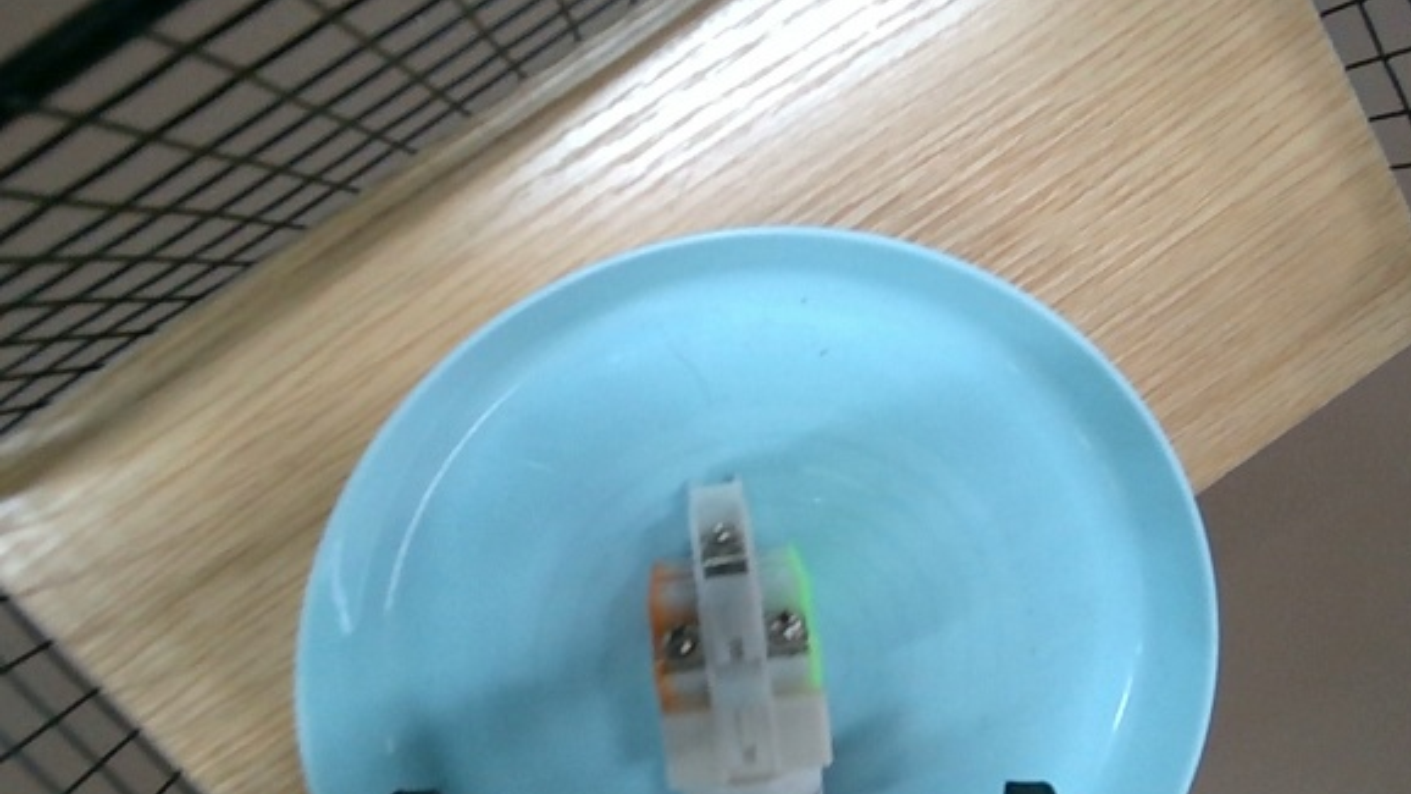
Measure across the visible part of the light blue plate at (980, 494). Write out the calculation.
Real size: about 18.9 cm
Edges: (303, 627), (1214, 627)
Apparent size = 1214 - 303 = 911 px
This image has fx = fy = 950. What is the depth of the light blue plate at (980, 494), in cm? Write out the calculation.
Depth = focal length * real size / apparent size = 950 * 18.9 / 911 = 19.7 cm
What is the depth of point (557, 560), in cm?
19.9
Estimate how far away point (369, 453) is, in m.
0.176
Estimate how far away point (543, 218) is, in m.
0.189
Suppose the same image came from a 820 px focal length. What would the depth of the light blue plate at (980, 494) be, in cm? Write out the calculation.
Depth = focal length * real size / apparent size = 820 * 18.9 / 911 = 17.0 cm
